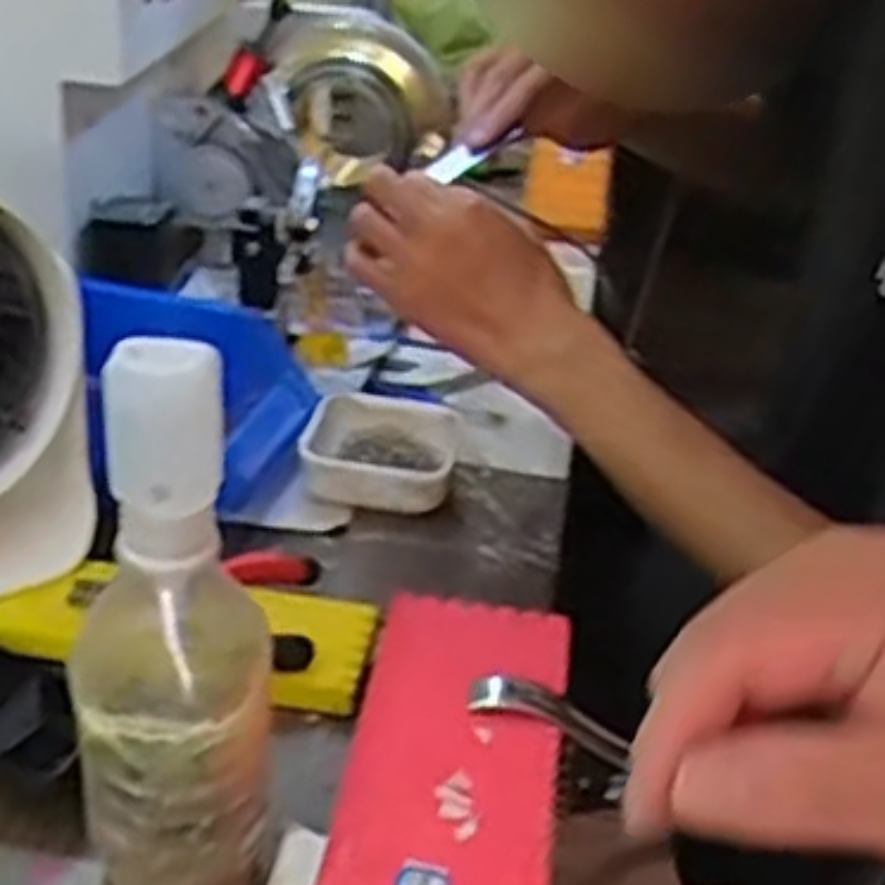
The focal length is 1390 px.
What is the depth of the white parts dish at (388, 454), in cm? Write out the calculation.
Opposite edges: (297, 448), (458, 448)
True size ≈ 8.7 cm
Size in the image = 458 − 297 = 161 px
Distance from the camera = focal length × true size ÷ size in the image = 1390 × 8.7 ÷ 161 = 75.1 cm
